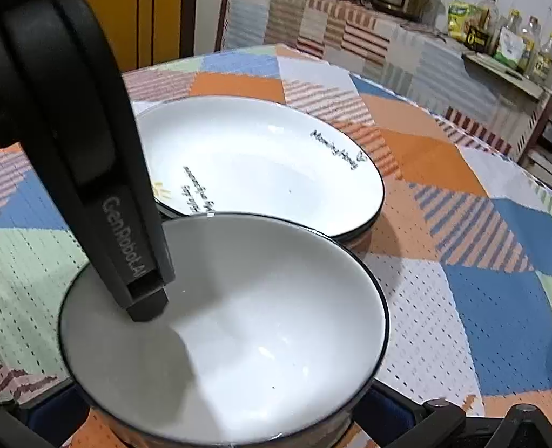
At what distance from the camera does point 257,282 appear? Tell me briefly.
About 171 millimeters from the camera.
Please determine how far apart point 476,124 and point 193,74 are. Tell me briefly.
About 1033 millimeters apart.
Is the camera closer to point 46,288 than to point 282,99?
Yes
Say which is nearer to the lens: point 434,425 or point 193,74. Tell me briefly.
The nearer one is point 434,425.
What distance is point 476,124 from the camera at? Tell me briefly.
That's 1216 millimeters.
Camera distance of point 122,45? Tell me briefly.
The depth is 710 millimeters.
